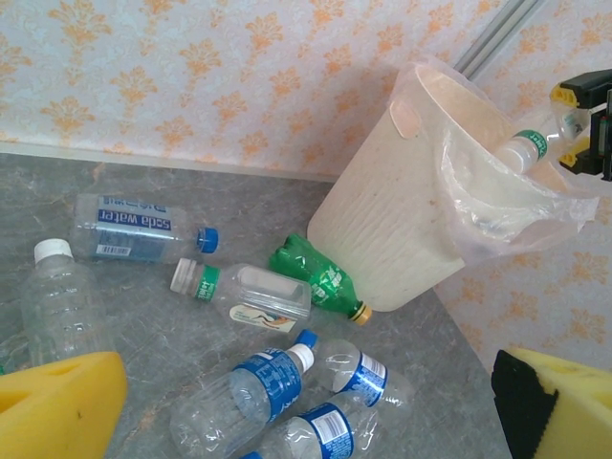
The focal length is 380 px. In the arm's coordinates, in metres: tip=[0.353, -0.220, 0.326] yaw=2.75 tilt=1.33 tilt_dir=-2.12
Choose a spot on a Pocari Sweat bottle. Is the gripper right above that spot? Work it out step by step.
Pocari Sweat bottle: at (220, 418)
Spot straight below the gripper: below the picture
Offset right in the picture ≈ 0.066 m
Offset up in the picture ≈ 0.084 m
Picture right, in the arm's axes = (cos(yaw), sin(yaw)) = (cos(2.75), sin(2.75)) = (-0.924, 0.382)
Picture up, in the arm's axes = (-sin(yaw), cos(yaw)) = (-0.382, -0.924)
Move = offset right × picture right + offset up × picture up = 0.066 × (-0.924, 0.382) + 0.084 × (-0.382, -0.924) = (-0.093, -0.052) m
New position = tip + move = (0.353, -0.220) + (-0.093, -0.052) = (0.260, -0.272) m
Distance to move = √((-0.093)² + (-0.052)²) = 0.107 m
Lined up (within 0.02 m)? 0.107 ≥ 0.02, so no
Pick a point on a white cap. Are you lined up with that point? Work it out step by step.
White cap: at (48, 248)
Spot straight below the gripper: below the picture
Offset right in the picture ≈ -0.126 m
Offset up in the picture ≈ 0.205 m
Picture right, in the arm's axes = (cos(yaw), sin(yaw)) = (cos(2.75), sin(2.75)) = (-0.924, 0.382)
Picture up, in the arm's axes = (-sin(yaw), cos(yaw)) = (-0.382, -0.924)
Move = offset right × picture right + offset up × picture up = -0.126 × (-0.924, 0.382) + 0.205 × (-0.382, -0.924) = (0.038, -0.238) m
New position = tip + move = (0.353, -0.220) + (0.038, -0.238) = (0.391, -0.458) m
Distance to move = √(0.038² + (-0.238)²) = 0.241 m
Lined up (within 0.02 m)? 0.241 ≥ 0.02, so no
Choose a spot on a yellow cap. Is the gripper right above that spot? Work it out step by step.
Yellow cap: at (361, 316)
Spot straight below the gripper: below the picture
Offset right in the picture ≈ 0.252 m
Offset up in the picture ≈ 0.264 m
Picture right, in the arm's axes = (cos(yaw), sin(yaw)) = (cos(2.75), sin(2.75)) = (-0.924, 0.382)
Picture up, in the arm's axes = (-sin(yaw), cos(yaw)) = (-0.382, -0.924)
Move = offset right × picture right + offset up × picture up = 0.252 × (-0.924, 0.382) + 0.264 × (-0.382, -0.924) = (-0.334, -0.148) m
New position = tip + move = (0.353, -0.220) + (-0.334, -0.148) = (0.019, -0.368) m
Distance to move = √((-0.334)² + (-0.148)²) = 0.365 m
Lined up (within 0.02 m)? 0.365 ≥ 0.02, so no
